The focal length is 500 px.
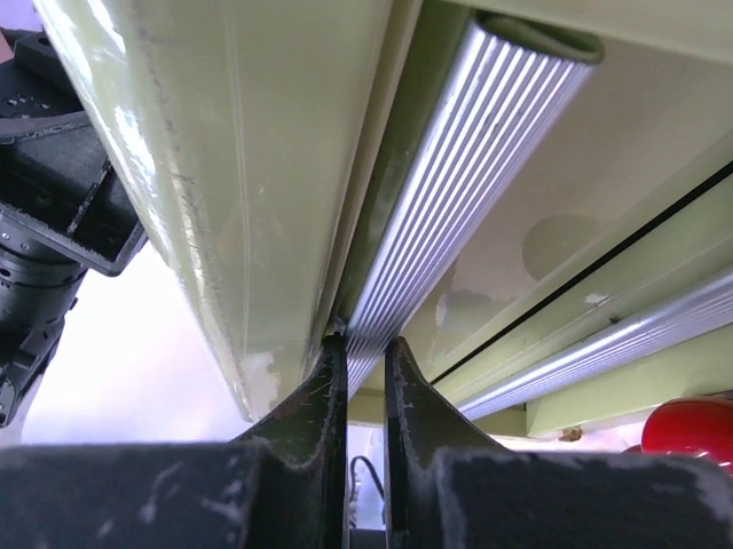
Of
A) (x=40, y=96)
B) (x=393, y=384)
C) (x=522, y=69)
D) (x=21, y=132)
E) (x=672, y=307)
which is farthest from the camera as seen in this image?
(x=40, y=96)

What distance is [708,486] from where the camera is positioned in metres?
0.031

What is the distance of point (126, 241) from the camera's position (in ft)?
0.704

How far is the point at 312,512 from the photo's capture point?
0.165 feet

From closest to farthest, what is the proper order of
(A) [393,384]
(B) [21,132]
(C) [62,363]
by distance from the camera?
(A) [393,384] → (B) [21,132] → (C) [62,363]

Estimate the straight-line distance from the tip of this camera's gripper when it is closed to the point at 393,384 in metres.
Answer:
0.045

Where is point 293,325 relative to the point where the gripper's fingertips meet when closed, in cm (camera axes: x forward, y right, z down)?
(-2.7, -1.9, -0.9)

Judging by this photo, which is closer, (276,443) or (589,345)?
(276,443)

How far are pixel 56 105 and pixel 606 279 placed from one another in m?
0.261

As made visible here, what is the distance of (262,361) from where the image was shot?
0.143 m

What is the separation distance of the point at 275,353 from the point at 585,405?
16.9 centimetres

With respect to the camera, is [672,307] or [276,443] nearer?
[276,443]

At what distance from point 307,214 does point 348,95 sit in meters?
0.025

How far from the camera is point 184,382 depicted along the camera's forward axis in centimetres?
79.9

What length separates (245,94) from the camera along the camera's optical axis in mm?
61

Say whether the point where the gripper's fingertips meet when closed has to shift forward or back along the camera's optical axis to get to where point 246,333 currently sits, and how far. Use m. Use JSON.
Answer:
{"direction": "back", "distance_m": 0.024}

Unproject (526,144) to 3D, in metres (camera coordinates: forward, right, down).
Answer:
(0.070, 0.023, -0.019)

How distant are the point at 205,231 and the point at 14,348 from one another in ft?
0.978

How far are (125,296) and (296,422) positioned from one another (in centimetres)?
73.2

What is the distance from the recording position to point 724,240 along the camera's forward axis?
0.360 feet

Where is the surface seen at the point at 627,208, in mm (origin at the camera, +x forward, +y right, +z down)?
(119, 64, -16)

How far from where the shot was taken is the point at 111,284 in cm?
72.2

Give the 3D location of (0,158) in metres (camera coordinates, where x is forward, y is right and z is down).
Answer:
(0.202, -0.146, -0.047)

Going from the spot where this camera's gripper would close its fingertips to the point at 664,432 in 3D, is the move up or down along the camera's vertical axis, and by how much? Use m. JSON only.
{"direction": "down", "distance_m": 0.031}

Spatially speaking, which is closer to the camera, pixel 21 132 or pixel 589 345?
pixel 589 345

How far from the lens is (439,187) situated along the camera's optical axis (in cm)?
7.8
